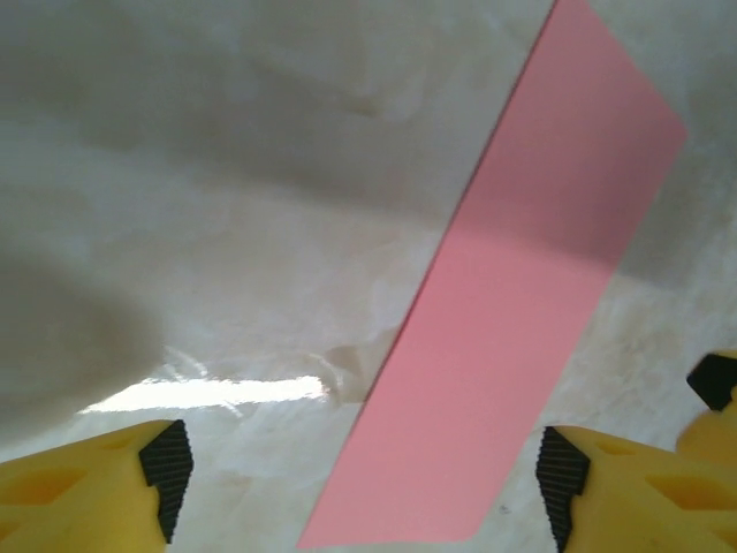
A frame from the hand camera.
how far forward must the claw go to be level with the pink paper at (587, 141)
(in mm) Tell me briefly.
Around 97 mm to go.
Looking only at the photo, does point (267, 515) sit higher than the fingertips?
No.
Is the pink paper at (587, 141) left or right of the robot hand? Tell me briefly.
Looks like right.
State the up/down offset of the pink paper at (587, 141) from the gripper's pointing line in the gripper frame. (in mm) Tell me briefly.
Roughly 46 mm up.
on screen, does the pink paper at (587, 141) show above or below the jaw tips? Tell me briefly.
In the image, the pink paper at (587, 141) is above the jaw tips.
